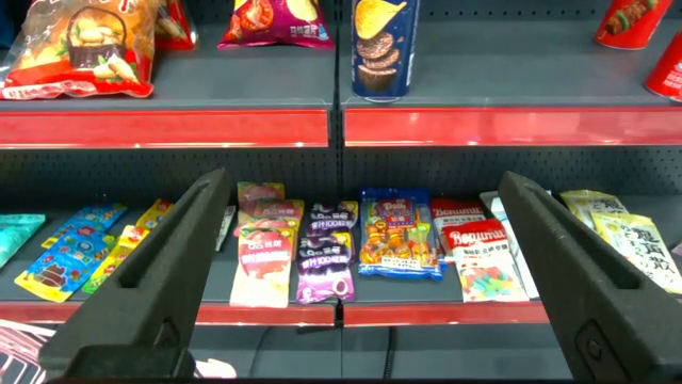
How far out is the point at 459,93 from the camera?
0.377 metres

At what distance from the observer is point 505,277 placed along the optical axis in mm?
666

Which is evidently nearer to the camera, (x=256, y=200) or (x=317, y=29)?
(x=317, y=29)

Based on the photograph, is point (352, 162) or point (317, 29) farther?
point (352, 162)

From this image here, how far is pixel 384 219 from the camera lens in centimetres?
75.4

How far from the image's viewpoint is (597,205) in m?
0.813

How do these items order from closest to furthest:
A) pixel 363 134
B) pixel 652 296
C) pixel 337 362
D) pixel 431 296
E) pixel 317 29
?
pixel 652 296, pixel 363 134, pixel 317 29, pixel 431 296, pixel 337 362

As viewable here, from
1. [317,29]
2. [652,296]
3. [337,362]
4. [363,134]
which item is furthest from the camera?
[337,362]

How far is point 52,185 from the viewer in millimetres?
804

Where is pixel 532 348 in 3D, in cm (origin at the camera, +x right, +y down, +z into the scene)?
(54.9, 43.2, 100.1)

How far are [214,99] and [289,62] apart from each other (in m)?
0.135

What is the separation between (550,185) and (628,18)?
44.7 cm

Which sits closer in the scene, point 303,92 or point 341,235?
point 303,92

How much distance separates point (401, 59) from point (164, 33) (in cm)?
36.3

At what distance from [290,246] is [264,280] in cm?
8.2

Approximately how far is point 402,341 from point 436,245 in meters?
0.409

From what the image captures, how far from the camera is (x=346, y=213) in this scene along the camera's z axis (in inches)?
30.94

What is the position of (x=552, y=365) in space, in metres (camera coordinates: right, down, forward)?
(0.594, 0.470, 0.978)

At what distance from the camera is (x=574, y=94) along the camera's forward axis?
376mm

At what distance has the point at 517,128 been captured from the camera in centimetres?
37.1

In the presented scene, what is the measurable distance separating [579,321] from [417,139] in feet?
0.990

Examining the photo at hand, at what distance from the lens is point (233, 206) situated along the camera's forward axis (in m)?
0.822

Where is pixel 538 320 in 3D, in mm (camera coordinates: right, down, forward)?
(379, 234, 667)
